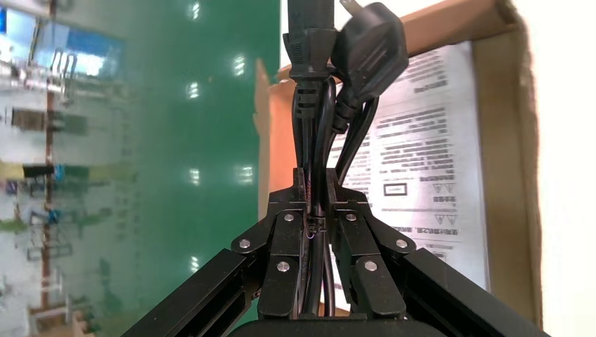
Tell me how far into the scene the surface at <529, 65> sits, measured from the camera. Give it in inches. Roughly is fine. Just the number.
7
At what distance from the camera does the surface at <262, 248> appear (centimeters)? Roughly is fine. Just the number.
11
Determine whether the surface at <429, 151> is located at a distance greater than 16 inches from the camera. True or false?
False.
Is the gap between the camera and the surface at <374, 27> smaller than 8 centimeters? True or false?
False.
